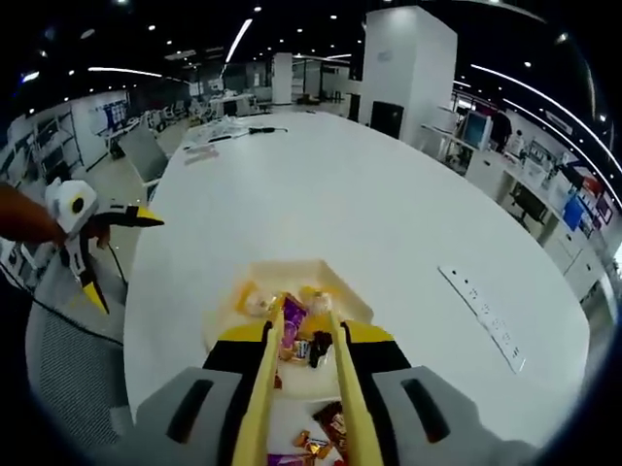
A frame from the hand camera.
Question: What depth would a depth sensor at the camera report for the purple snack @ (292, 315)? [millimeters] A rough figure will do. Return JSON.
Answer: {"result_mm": 242}

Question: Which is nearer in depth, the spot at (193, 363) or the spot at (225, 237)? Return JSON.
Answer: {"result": "spot at (193, 363)"}

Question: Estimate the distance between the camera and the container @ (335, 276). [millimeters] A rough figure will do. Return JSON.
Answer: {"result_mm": 289}

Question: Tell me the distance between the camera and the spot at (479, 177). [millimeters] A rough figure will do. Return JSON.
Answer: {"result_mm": 1495}

